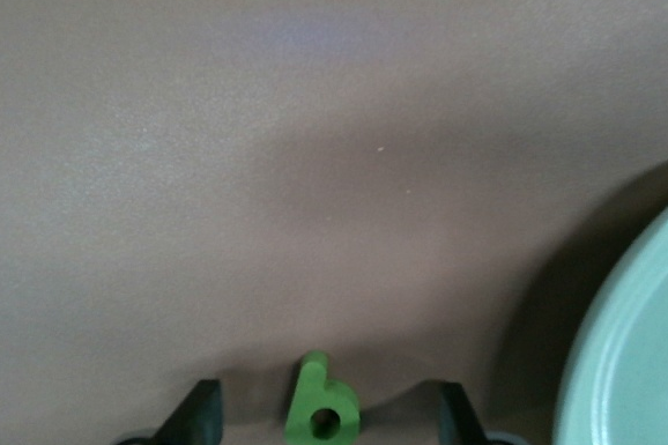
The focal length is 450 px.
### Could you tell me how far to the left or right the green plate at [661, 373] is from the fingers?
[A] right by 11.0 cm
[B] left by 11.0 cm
[A]

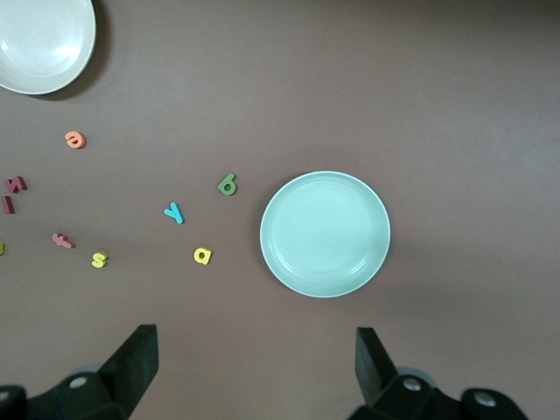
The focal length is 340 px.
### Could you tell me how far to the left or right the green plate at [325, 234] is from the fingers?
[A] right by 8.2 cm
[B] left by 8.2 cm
[A]

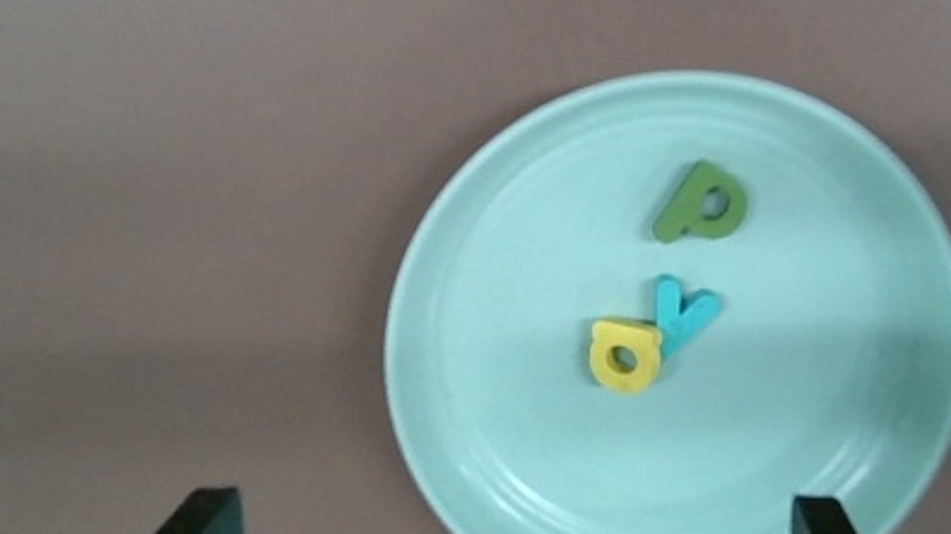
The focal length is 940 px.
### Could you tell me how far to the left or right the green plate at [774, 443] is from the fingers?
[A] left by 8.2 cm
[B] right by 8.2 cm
[B]

